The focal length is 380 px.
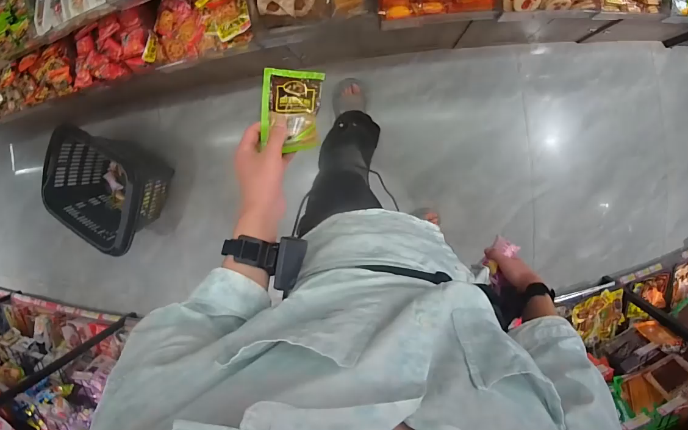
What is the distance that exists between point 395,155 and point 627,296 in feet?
3.817

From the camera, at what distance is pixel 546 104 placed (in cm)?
129.2

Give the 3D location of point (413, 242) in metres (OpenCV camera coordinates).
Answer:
(0.108, 0.044, 0.577)

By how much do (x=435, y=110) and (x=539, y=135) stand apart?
0.444 m

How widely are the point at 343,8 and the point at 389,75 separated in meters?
0.562

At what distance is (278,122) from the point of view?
0.509 metres

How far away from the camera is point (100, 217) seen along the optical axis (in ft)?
4.476

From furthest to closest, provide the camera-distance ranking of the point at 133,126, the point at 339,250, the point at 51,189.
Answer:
the point at 133,126 > the point at 51,189 > the point at 339,250

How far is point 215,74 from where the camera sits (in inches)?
47.86

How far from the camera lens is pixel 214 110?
4.716 feet

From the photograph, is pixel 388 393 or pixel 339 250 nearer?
pixel 388 393

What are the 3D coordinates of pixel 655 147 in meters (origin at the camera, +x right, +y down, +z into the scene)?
(1.381, -0.222, 1.208)

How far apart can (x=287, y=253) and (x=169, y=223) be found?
1.256 m

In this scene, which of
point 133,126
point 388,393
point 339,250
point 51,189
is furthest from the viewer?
point 133,126

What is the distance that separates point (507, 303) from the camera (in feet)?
2.010

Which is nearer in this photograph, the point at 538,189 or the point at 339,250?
the point at 339,250

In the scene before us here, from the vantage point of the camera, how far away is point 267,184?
47.9 centimetres

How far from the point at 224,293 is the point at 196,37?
688 mm

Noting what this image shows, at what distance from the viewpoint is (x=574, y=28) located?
3.417ft

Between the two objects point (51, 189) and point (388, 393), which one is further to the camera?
point (51, 189)

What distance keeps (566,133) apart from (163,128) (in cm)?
169.7

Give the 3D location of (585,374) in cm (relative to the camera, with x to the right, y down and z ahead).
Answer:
(27.5, 19.5, 33.7)

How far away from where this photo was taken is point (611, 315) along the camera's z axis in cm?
120.4
